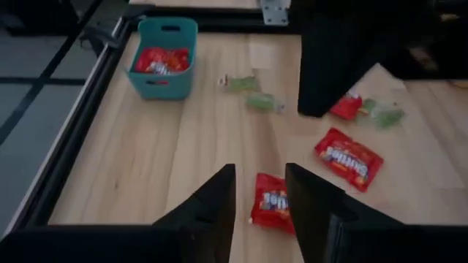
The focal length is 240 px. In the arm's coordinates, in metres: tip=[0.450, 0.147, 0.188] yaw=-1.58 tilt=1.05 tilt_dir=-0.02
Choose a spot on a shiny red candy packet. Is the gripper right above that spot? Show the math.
Shiny red candy packet: at (345, 109)
Where the gripper would land: (243, 262)
Error right in the picture ≈ 0.159 m
Error up in the picture ≈ 0.207 m
Picture right, in the arm's axes = (cos(yaw), sin(yaw)) = (cos(-1.58), sin(-1.58)) = (-0.009, -1.000)
Picture up, in the arm's axes = (-sin(yaw), cos(yaw)) = (1.000, -0.009)
Move = error right · picture right + error up · picture up = 0.159 · (-0.009, -1.000) + 0.207 · (1.000, -0.009) = (0.206, -0.161) m
Target = tip + move = (0.450, 0.147) + (0.206, -0.161) = (0.656, -0.014) m
Length of the move = √(0.206² + (-0.161)²) = 0.261 m
Lined up (within 0.02 m)? 0.261 ≥ 0.02, so no
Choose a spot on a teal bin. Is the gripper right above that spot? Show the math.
Teal bin: at (168, 33)
Where the gripper would land: (243, 262)
Error right in the picture ≈ -0.133 m
Error up in the picture ≈ 0.362 m
Picture right, in the arm's axes = (cos(yaw), sin(yaw)) = (cos(-1.58), sin(-1.58)) = (-0.009, -1.000)
Picture up, in the arm's axes = (-sin(yaw), cos(yaw)) = (1.000, -0.009)
Move = error right · picture right + error up · picture up = -0.133 · (-0.009, -1.000) + 0.362 · (1.000, -0.009) = (0.363, 0.130) m
Target = tip + move = (0.450, 0.147) + (0.363, 0.130) = (0.813, 0.277) m
Length of the move = √(0.363² + 0.130²) = 0.386 m
Lined up (within 0.02 m)? 0.386 ≥ 0.02, so no
